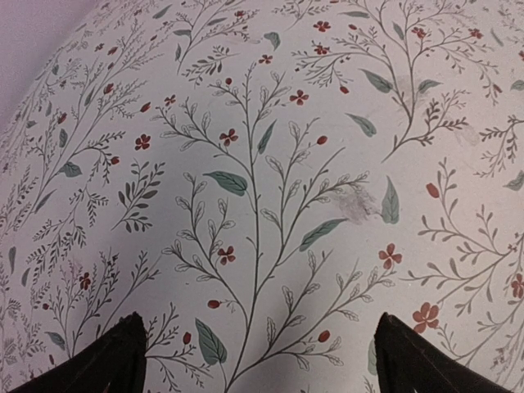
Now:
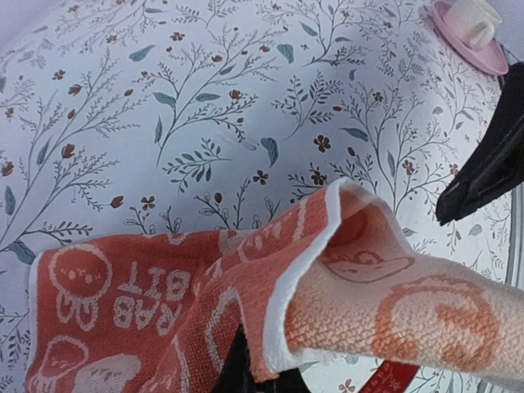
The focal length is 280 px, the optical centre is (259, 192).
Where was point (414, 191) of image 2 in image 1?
[430, 49]
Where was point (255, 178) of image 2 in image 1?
[260, 61]
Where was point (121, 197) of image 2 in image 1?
[149, 103]
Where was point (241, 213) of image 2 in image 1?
[249, 87]
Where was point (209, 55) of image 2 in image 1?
out of view
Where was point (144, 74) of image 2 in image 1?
[165, 23]
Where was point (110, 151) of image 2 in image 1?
[140, 76]
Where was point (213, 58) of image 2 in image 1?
out of view
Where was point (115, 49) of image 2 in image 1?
[141, 17]
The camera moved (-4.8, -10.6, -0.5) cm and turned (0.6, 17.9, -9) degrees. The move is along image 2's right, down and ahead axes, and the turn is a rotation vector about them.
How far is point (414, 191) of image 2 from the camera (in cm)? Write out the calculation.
Same point in image 1: (430, 49)
Lens distortion: too large to triangulate
Depth by eye ≈ 24.7 cm
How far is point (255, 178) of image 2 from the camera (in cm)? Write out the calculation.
Same point in image 1: (260, 61)
Lens distortion: too large to triangulate
Depth by eye ≈ 22.6 cm
